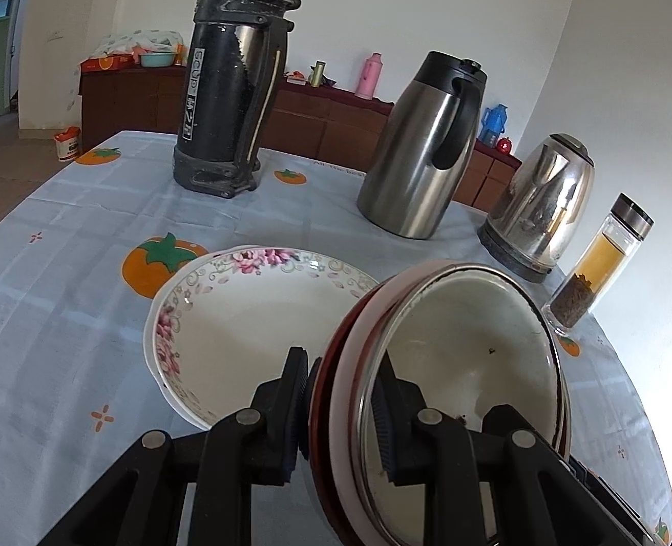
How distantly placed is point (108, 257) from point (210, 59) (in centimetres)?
24.2

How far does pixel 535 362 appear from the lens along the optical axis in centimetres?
11.8

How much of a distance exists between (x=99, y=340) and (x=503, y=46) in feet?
9.298

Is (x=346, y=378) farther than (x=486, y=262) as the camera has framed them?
No

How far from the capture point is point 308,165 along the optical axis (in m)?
0.541

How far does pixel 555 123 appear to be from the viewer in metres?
1.785

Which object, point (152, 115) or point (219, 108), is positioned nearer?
point (219, 108)

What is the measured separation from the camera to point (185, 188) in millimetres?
377

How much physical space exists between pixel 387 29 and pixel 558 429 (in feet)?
8.151

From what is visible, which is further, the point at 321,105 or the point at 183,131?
the point at 321,105

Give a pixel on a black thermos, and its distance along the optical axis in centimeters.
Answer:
[234, 76], 29.6 centimeters

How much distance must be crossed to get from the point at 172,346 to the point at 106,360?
0.068 m

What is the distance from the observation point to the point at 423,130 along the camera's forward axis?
358 millimetres

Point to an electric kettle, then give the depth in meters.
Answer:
(541, 209), 0.426 meters

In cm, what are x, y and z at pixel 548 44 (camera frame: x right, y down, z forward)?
(177.1, -190.9, 163.5)

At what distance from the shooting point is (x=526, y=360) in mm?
121

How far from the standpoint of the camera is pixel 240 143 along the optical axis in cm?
34.6

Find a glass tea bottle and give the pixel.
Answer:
(597, 265)

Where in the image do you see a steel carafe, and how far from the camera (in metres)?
[423,152], 0.370 metres

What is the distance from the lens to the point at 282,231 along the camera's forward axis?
0.360m

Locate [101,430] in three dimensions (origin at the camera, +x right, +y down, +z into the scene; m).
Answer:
(-0.150, 0.100, 0.140)
